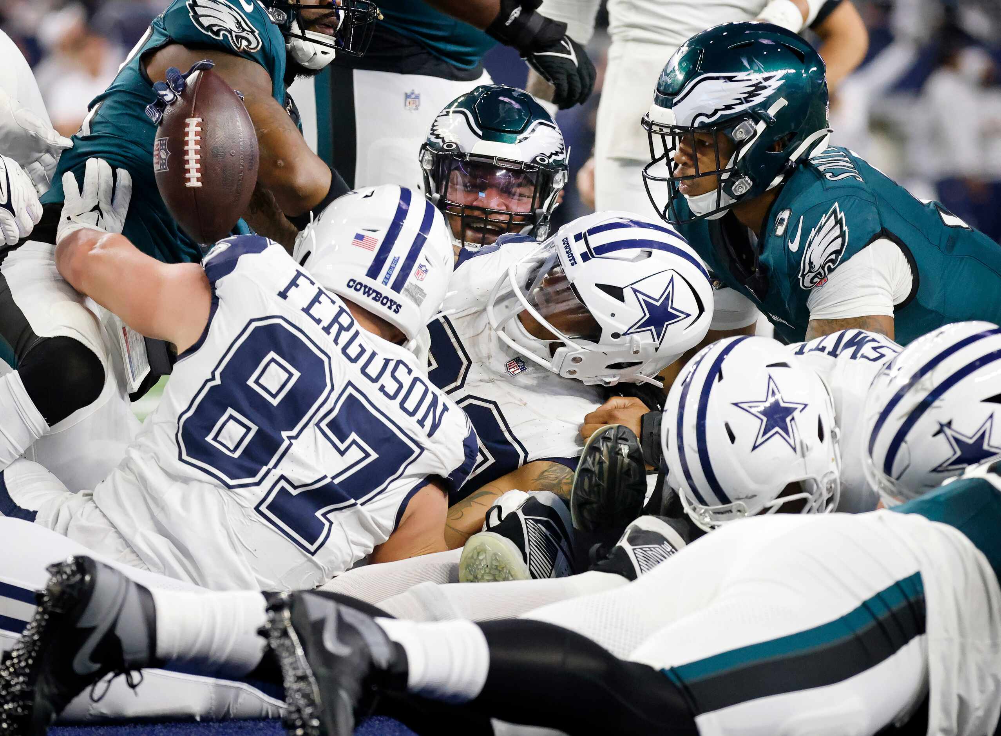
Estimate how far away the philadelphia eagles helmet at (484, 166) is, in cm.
1401.5
